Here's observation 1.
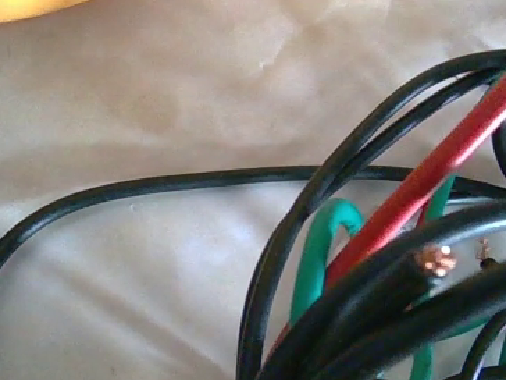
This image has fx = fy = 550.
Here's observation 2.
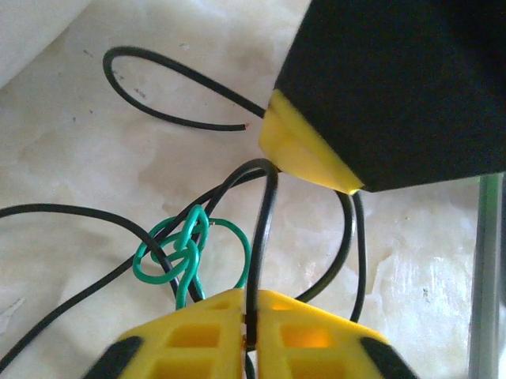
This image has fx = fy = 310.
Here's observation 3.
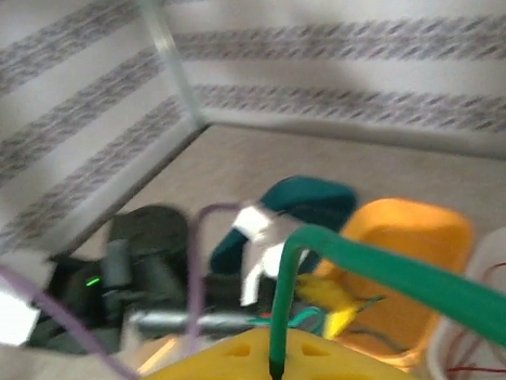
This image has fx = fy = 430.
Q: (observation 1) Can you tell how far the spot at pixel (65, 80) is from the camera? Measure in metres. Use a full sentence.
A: The photo places the spot at pixel (65, 80) at a depth of 0.112m.
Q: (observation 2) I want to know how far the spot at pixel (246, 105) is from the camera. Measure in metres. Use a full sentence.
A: From the lens, the spot at pixel (246, 105) is about 0.170m away.
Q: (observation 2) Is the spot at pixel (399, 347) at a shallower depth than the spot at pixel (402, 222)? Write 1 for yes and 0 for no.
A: 1
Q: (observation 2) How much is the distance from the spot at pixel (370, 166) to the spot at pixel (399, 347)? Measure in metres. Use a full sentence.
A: The distance separating the spot at pixel (370, 166) and the spot at pixel (399, 347) is roughly 0.128m.
